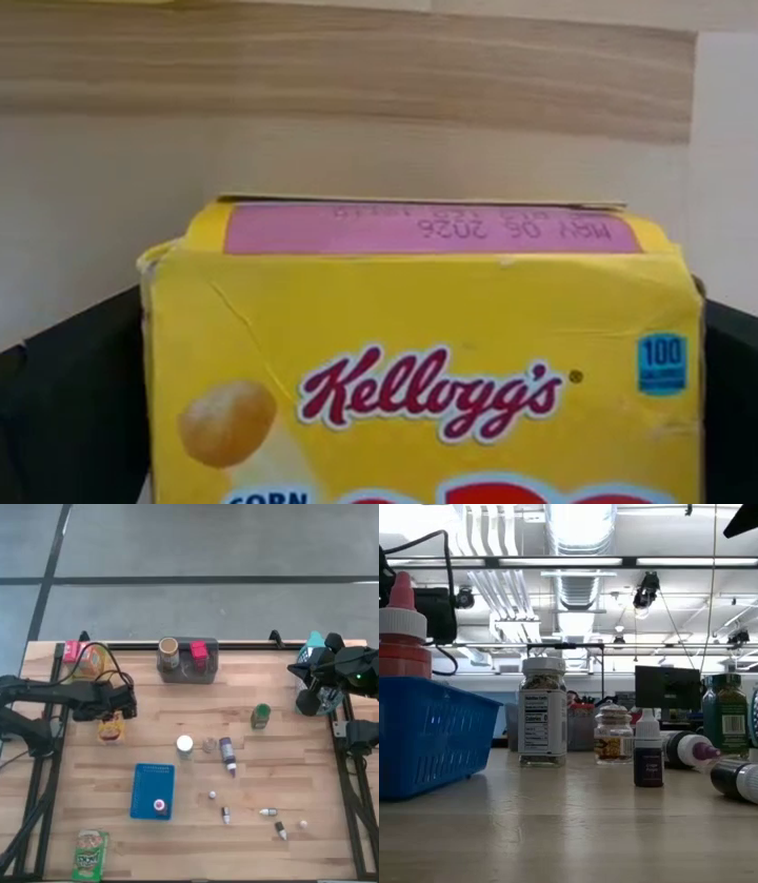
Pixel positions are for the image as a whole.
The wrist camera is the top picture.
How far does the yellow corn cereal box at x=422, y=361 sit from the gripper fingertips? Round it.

4 centimetres

